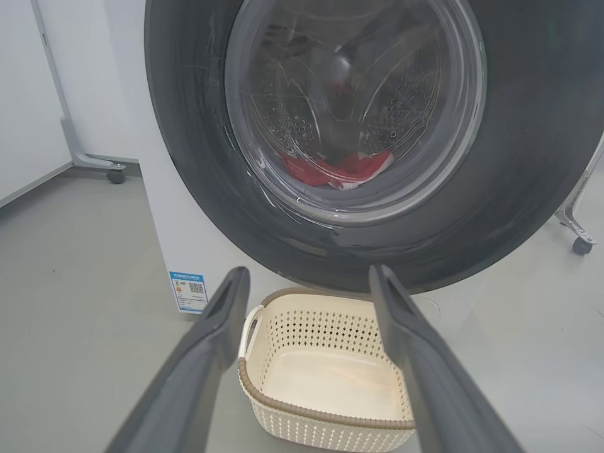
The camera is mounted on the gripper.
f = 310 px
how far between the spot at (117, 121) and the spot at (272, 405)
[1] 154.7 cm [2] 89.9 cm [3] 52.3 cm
[2] 89.9 cm
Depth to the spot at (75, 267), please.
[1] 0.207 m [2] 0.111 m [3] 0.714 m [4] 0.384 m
[3] 0.714 m
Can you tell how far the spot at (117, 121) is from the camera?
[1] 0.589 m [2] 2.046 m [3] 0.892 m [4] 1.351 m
[3] 0.892 m
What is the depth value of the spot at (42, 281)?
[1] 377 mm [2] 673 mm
[2] 673 mm
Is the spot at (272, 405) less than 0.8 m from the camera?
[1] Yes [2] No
[1] Yes
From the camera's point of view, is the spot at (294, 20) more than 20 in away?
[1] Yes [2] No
[2] No
